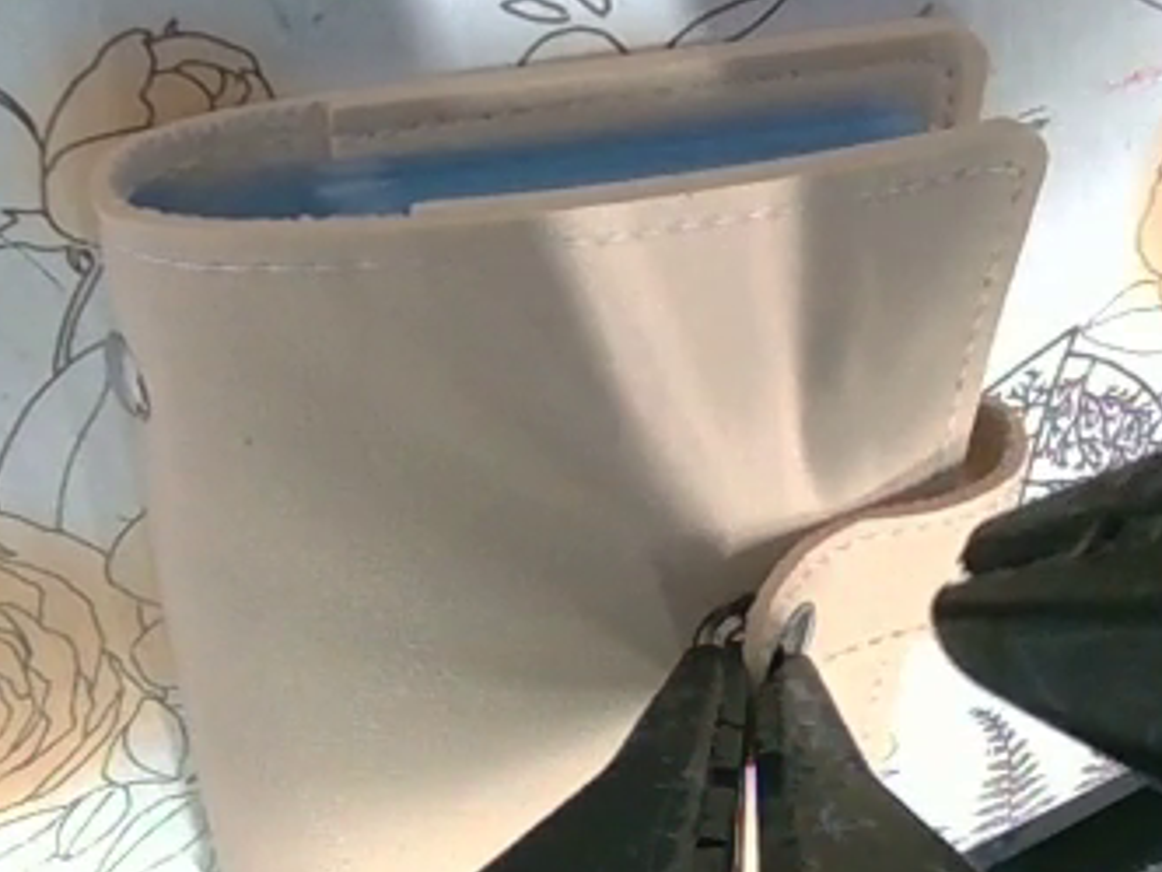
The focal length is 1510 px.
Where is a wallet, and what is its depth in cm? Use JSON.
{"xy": [558, 313], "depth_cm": 11.4}
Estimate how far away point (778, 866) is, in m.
0.09
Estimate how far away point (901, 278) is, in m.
0.13
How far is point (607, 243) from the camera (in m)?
0.11
